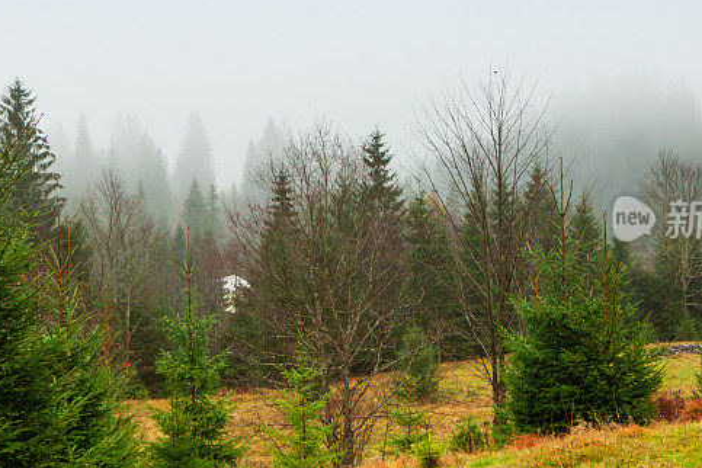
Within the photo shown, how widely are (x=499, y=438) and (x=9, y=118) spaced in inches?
1239

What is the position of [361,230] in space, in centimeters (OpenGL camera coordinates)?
(34, 12, -1917)

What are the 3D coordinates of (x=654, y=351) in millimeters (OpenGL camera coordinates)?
(6934, -2665, -13352)

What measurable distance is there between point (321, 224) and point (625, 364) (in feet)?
28.5

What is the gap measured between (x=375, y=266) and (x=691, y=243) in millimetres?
32766

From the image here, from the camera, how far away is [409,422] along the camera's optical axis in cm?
1621

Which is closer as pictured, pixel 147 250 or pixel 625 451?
pixel 625 451

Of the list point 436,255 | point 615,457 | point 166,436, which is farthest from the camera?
point 436,255

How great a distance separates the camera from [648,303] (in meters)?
42.2

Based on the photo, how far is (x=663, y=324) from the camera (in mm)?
41783

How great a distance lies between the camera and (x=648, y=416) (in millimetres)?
11827

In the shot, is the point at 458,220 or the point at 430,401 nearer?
the point at 430,401

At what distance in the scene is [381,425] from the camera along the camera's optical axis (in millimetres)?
24274

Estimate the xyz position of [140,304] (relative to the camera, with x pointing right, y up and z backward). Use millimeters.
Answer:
(-11982, -4001, -33354)

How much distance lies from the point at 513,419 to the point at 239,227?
490 inches

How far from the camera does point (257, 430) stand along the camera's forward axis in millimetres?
15985

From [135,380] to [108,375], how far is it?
63.2ft

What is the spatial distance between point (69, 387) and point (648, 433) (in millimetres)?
9915

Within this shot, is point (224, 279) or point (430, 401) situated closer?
point (430, 401)

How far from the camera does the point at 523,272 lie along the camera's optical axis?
18.0 m

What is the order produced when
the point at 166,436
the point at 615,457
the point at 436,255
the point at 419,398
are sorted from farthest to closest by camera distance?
the point at 436,255 > the point at 419,398 > the point at 166,436 > the point at 615,457

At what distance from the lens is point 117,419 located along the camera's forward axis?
37.5 ft

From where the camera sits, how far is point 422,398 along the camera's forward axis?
2617cm
